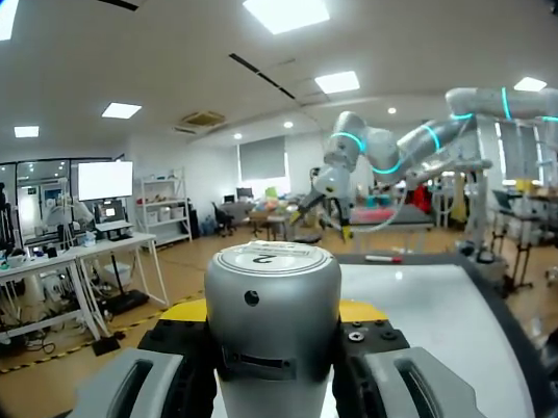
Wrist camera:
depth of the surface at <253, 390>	0.07 m
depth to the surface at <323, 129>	5.15 m
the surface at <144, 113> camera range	3.17 m
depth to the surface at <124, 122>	3.25 m
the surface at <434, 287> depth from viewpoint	0.47 m
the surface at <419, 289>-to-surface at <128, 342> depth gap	0.71 m
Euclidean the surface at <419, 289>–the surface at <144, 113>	4.35 m
